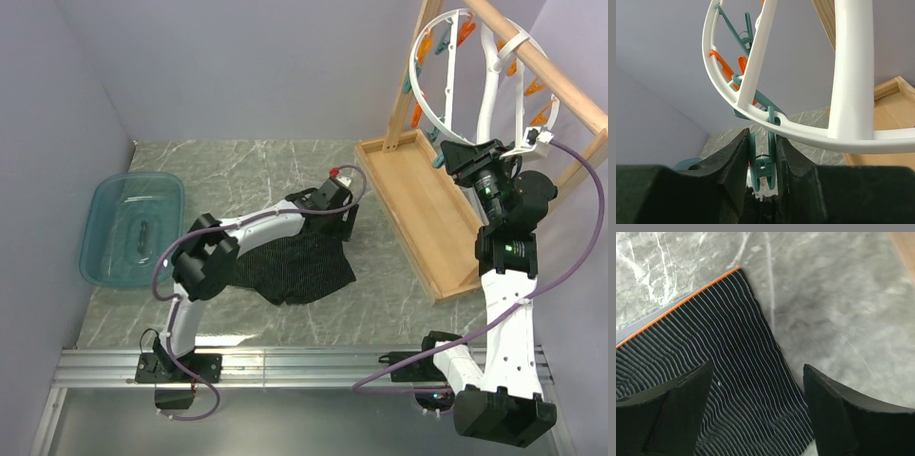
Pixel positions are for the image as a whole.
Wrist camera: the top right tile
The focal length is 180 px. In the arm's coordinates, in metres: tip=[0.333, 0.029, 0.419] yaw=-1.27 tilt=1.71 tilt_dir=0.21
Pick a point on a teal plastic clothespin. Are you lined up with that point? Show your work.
Teal plastic clothespin: pixel (763, 163)
Where the gripper would land if lowered vertically: (762, 133)
Error right in the picture ≈ -0.002 m
Error up in the picture ≈ -0.024 m
Picture right, in the arm's axes = (cos(yaw), sin(yaw)) = (cos(-1.27), sin(-1.27)) = (0.296, -0.955)
Picture up, in the arm's axes = (-sin(yaw), cos(yaw)) = (0.955, 0.296)
Move = error right * picture right + error up * picture up = -0.002 * (0.296, -0.955) + (-0.024) * (0.955, 0.296) = (-0.024, -0.005) m
Target = tip + move = (0.333, 0.029) + (-0.024, -0.005) = (0.309, 0.024) m
Distance to move = sqrt((-0.024)^2 + (-0.005)^2) = 0.025 m
Lined up (within 0.02 m)? 0.025 >= 0.02, so no
